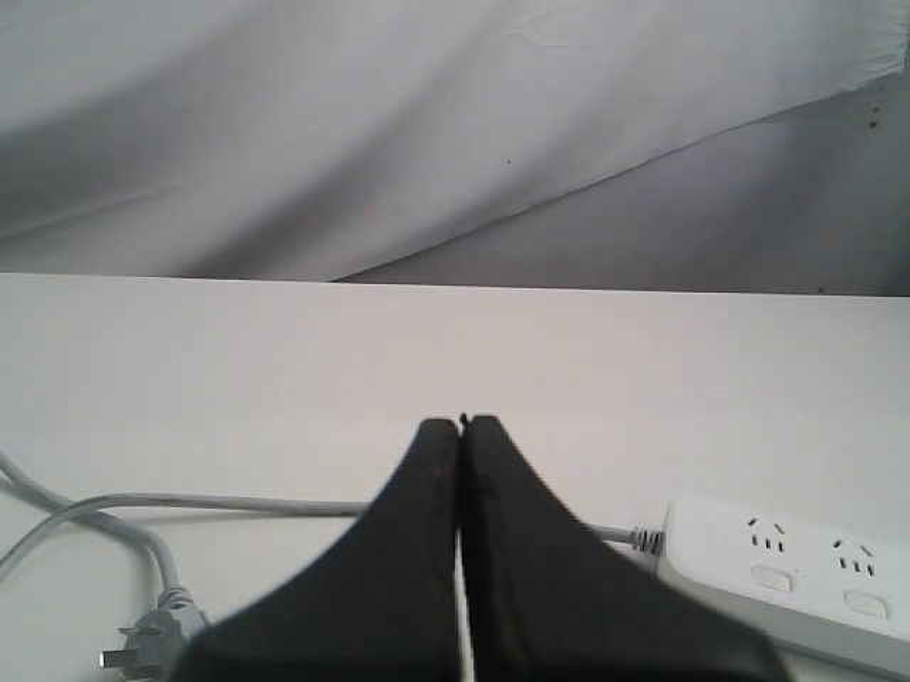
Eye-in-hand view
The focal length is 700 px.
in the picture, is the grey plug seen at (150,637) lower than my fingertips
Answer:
Yes
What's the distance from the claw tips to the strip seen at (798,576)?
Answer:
Around 294 mm
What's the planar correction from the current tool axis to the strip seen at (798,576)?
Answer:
Right 165 mm, down 169 mm
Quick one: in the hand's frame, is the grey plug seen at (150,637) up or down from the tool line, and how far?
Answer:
Down 151 mm
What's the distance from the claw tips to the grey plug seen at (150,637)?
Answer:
Around 228 mm
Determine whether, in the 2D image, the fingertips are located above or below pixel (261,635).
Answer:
Above
